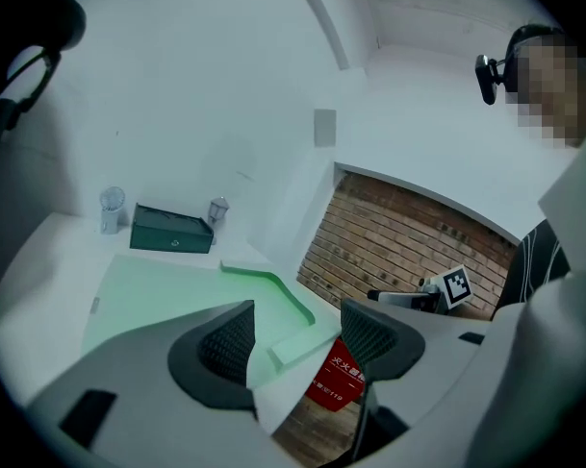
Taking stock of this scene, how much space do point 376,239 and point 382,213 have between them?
0.16 metres

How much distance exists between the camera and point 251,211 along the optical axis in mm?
701

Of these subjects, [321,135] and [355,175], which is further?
[355,175]

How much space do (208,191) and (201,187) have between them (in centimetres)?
3.1

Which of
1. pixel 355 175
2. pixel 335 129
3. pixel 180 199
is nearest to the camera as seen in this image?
pixel 180 199

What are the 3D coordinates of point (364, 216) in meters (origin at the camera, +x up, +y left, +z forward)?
(0.107, -0.443, 0.842)

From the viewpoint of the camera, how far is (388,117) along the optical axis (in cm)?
65.4

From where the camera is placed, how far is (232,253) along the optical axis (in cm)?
56.2

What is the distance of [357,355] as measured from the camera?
6.8 centimetres

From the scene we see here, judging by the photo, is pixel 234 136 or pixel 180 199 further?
pixel 234 136

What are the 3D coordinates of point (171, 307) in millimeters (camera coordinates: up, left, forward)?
(-134, 219, 203)

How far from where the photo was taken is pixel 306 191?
2.739 ft

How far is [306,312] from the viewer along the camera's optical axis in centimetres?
35.3

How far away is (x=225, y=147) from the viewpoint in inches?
18.51

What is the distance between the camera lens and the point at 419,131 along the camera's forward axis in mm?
558

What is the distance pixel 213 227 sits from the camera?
1.796ft

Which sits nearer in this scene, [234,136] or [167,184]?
[167,184]

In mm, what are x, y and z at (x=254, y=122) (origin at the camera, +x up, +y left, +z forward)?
(458, 162, 498)

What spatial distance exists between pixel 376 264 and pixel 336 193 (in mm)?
534

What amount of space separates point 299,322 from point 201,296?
0.23 m

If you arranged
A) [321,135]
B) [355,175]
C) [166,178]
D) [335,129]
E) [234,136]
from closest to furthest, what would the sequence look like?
[166,178] < [234,136] < [335,129] < [321,135] < [355,175]

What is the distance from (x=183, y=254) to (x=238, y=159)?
409 millimetres

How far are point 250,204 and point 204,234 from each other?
11.82 inches
